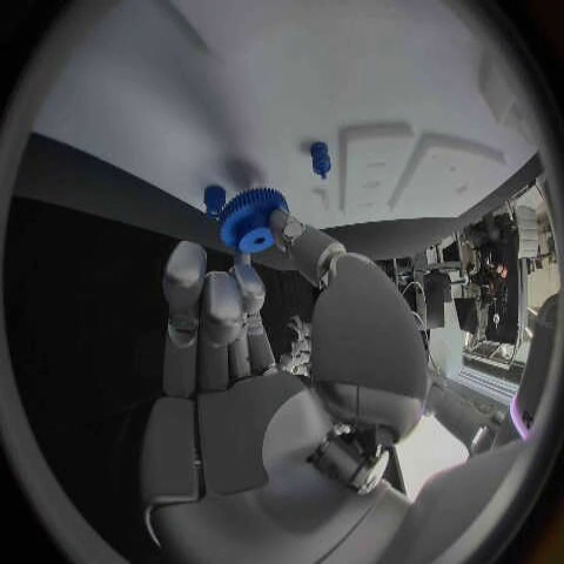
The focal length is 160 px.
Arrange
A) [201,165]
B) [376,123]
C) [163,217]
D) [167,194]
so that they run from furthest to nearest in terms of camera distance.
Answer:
[163,217], [167,194], [201,165], [376,123]

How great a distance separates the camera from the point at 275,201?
115mm

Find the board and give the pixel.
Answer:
(178,95)

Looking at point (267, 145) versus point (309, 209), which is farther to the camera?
point (309, 209)

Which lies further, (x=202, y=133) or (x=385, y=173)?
(x=385, y=173)

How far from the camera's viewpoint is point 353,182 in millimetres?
128

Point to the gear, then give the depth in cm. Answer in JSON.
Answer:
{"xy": [250, 219], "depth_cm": 11.7}

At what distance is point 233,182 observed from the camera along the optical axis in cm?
13.4

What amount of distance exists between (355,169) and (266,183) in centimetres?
8.2

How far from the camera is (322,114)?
7.3 centimetres

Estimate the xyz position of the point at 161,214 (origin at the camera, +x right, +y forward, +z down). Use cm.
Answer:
(-15.7, 17.2, -7.3)

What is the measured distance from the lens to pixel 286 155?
10.8 cm

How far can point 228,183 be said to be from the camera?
0.441ft

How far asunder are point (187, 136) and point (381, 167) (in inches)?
5.90

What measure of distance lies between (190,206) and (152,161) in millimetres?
85

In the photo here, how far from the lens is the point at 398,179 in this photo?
113 mm

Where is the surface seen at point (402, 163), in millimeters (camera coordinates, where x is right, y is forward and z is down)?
(106, 94, -80)

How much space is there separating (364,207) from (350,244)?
0.218 meters

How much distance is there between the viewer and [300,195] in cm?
16.3
